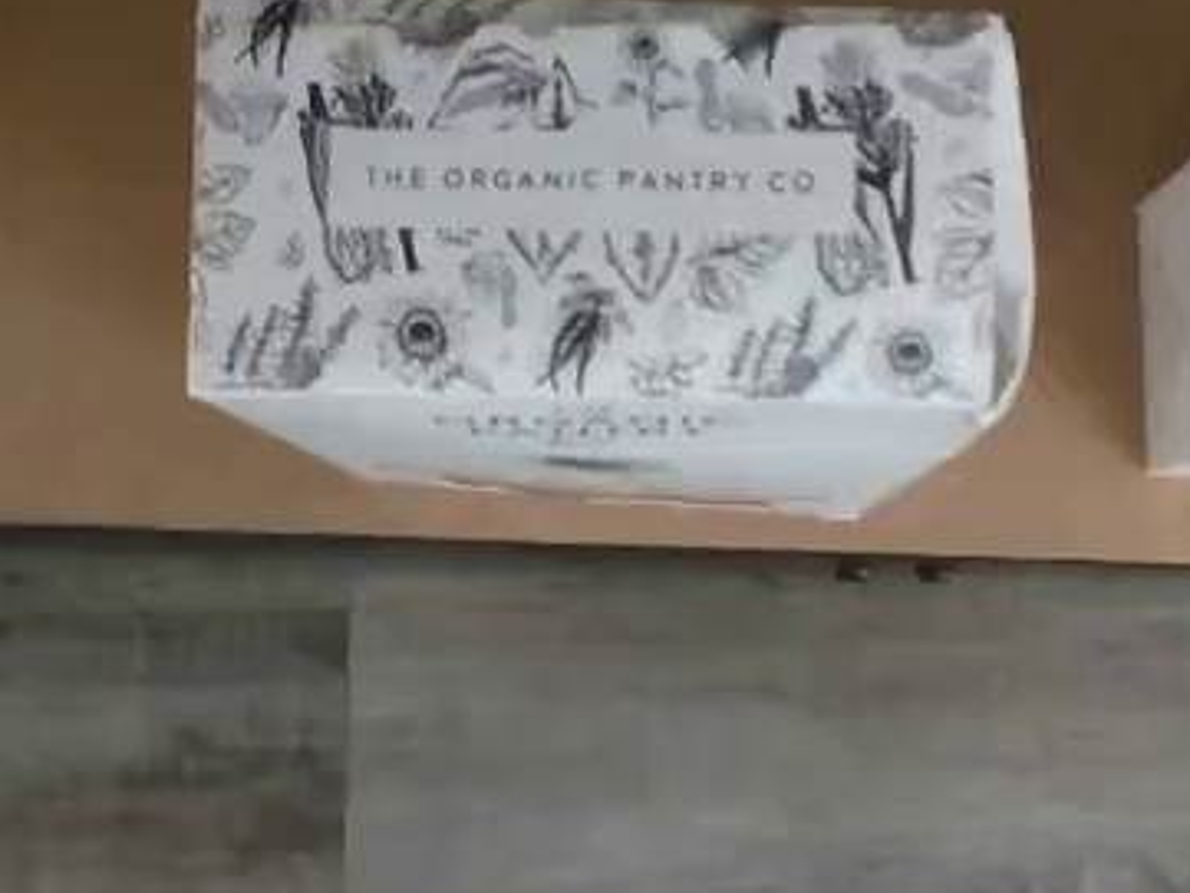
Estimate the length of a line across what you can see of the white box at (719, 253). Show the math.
Real size ≈ 12.3 cm
Endpoints: (191, 225), (1034, 271)
Size in the image = √((1034 - 191)² + (271 - 225)²) = 844 px
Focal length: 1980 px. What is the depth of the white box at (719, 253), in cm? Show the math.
Depth = focal length × real size / size in the image = 1980 × 12.3 / 844 = 28.9 cm
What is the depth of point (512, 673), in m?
0.541
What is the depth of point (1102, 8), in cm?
47.8
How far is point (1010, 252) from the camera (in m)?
0.285
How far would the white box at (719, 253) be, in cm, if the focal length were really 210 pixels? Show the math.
Depth = focal length × real size / size in the image = 210 × 12.3 / 844 = 3.1 cm
